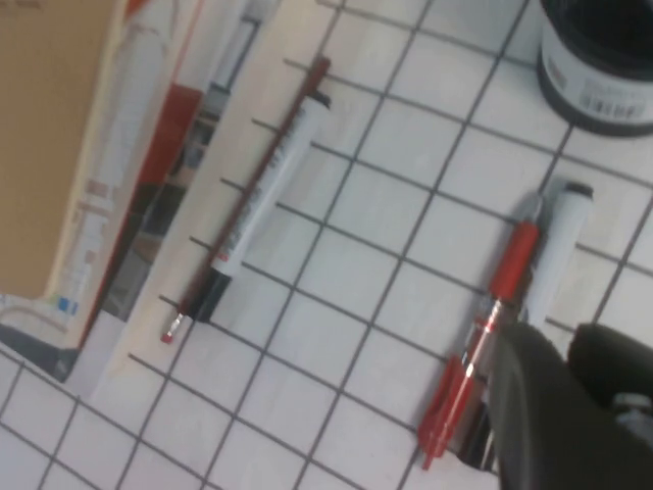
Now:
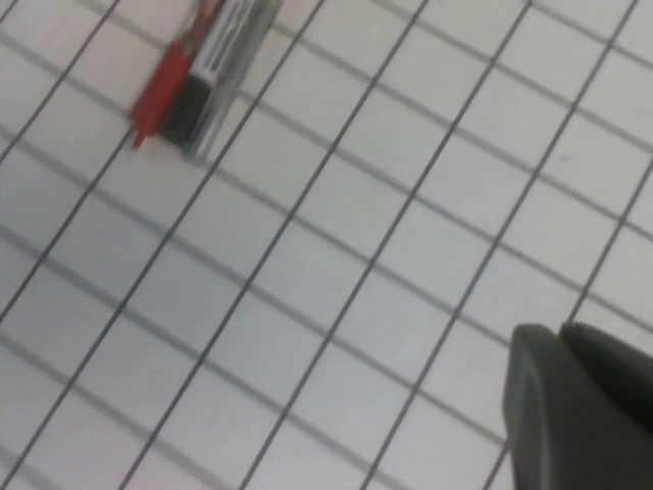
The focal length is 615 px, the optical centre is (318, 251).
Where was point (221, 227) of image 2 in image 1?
out of view
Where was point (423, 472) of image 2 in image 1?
out of view
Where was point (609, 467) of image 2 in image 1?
on the gripper
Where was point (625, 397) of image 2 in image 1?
on the gripper
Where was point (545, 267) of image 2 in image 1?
out of view
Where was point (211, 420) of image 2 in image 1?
out of view
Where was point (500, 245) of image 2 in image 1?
out of view
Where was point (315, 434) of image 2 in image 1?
out of view
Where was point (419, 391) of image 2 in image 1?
out of view
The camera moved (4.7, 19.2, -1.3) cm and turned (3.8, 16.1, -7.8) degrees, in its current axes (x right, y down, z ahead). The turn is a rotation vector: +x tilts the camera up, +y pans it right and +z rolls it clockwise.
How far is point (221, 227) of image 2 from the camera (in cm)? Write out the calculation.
In image 1: out of view, so can't triangulate
Estimated depth ~ 30.9 cm
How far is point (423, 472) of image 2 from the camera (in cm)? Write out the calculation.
In image 1: out of view, so can't triangulate
Estimated depth ~ 28.4 cm
